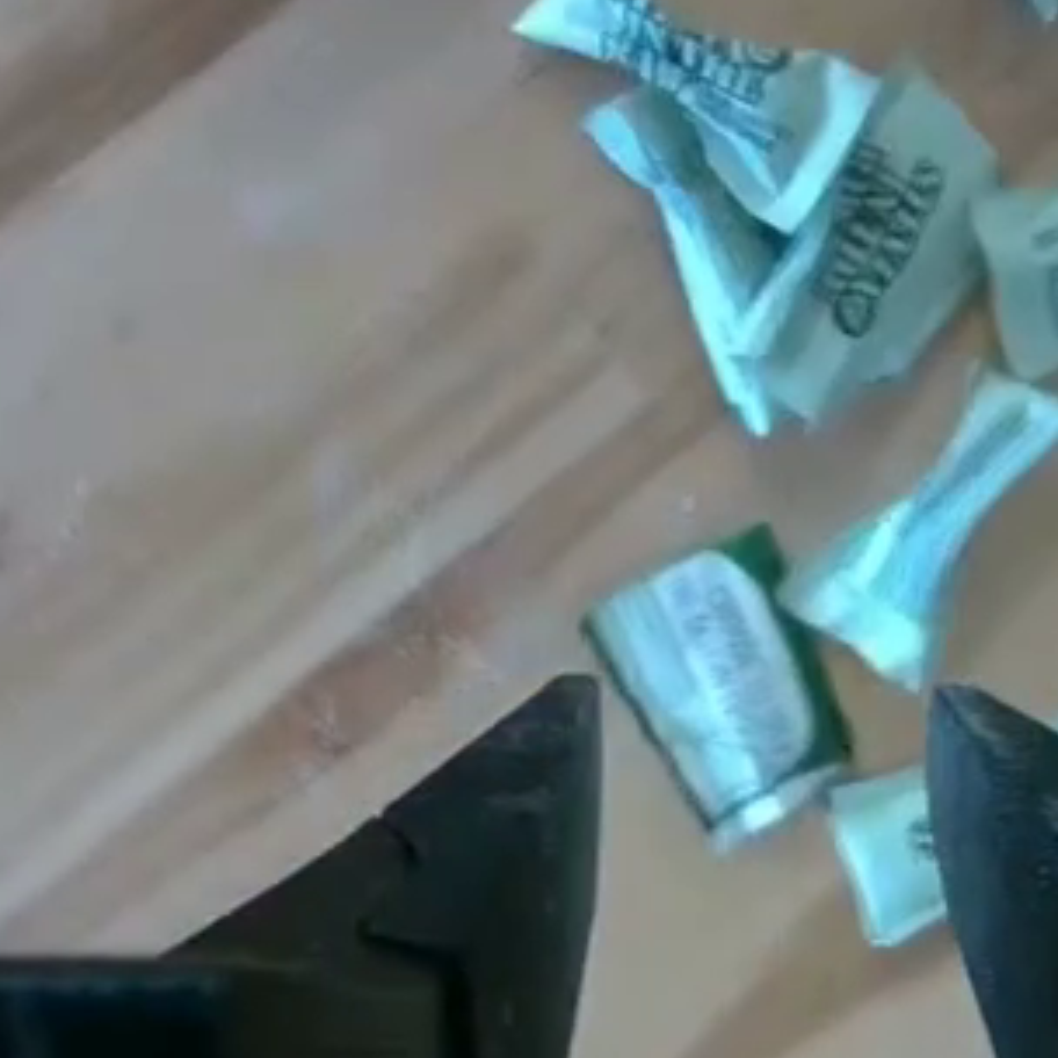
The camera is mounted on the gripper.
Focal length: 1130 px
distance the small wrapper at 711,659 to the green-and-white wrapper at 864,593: 3 cm.
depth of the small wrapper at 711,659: 20 cm.
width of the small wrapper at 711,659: 3 cm.
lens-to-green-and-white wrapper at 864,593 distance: 20 cm.
